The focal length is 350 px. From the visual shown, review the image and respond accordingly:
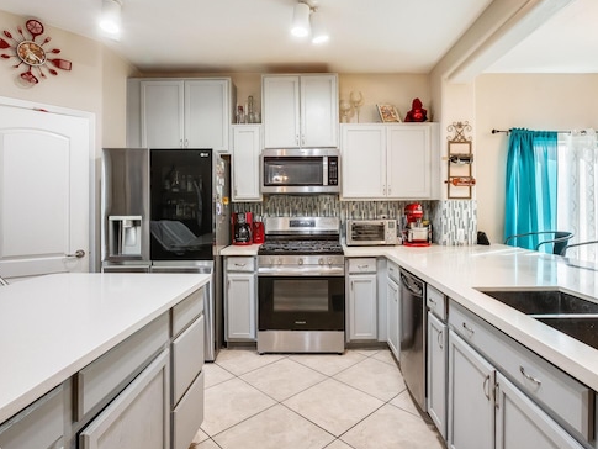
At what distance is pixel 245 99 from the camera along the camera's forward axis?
11.9 ft

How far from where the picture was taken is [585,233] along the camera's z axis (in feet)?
11.5

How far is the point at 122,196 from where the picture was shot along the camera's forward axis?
2.85m

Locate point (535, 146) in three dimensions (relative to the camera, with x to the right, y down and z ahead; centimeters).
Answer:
(243, -81, 350)

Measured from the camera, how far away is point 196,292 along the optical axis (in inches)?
70.8

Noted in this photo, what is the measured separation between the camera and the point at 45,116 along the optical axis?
2.69 metres

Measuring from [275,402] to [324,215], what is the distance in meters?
1.85

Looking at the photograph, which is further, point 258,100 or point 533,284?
point 258,100

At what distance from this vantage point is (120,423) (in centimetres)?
110

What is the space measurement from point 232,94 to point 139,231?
1.60 meters

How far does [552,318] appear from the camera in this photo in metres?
1.34

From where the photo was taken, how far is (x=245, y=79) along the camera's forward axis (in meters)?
3.63

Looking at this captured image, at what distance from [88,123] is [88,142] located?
0.15 meters

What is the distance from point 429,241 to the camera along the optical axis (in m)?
3.40

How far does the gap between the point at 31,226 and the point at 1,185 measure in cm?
34

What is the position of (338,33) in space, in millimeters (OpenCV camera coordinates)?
(316, -1521, 2718)

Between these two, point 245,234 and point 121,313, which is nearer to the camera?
point 121,313

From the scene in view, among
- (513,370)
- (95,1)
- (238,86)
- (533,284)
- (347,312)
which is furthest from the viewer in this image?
(238,86)

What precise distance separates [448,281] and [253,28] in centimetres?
230

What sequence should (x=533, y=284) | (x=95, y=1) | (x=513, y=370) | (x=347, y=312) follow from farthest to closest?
(x=347, y=312) → (x=95, y=1) → (x=533, y=284) → (x=513, y=370)

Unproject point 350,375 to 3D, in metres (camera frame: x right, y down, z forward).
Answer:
(0.39, 1.14, 2.68)

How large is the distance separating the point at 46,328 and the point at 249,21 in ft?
7.80

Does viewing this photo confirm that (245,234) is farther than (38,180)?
Yes
